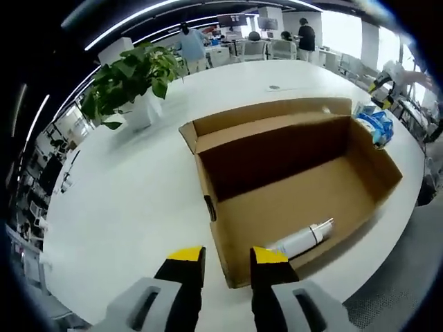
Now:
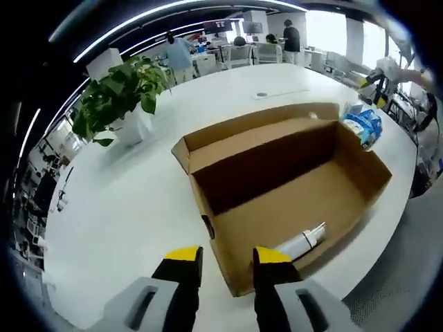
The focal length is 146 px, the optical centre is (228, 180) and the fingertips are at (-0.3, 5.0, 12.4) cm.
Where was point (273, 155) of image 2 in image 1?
[283, 144]
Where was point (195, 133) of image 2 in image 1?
[205, 118]
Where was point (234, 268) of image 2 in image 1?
[233, 258]
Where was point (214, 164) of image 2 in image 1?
[222, 145]
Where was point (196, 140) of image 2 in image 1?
[205, 125]
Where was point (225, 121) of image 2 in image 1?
[236, 108]
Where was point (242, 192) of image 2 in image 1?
[249, 180]
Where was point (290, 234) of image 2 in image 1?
[296, 227]
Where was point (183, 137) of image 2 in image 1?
[193, 121]
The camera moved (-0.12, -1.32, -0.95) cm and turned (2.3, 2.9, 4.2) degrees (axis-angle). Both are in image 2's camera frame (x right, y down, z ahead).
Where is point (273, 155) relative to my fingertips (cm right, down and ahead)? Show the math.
Same point in image 1: (283, 144)
Lens distortion: small
Without the rotation = (283, 144) rotated by (-2.3, -2.9, -4.2) degrees = (272, 147)
Parallax in y = 147 - 155 = -8 px, too small to triangulate
Depth ≈ 21.5 cm
Right of the camera ≈ 6.8 cm
Down from the camera ≈ -3.7 cm
Offset = (right, down, depth) - fingertips = (6.8, -3.7, 21.5) - (-0.3, 5.0, 12.4) = (7.1, -8.7, 9.1) cm
If I closed now, would that point be between the fingertips? no
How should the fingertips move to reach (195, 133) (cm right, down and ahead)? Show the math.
Same point in image 1: (205, 118)
Lens distortion: small
Without the rotation = (205, 118) rotated by (-2.3, -2.9, -4.2) degrees = (194, 126)
Parallax in y = 126 - 133 = -7 px, too small to triangulate
Depth ≈ 30.5 cm
Right of the camera ≈ -7.3 cm
Down from the camera ≈ -10.4 cm
Offset = (right, down, depth) - fingertips = (-7.3, -10.4, 30.5) - (-0.3, 5.0, 12.4) = (-7.0, -15.4, 18.1) cm
If I closed now, would that point be between the fingertips? no
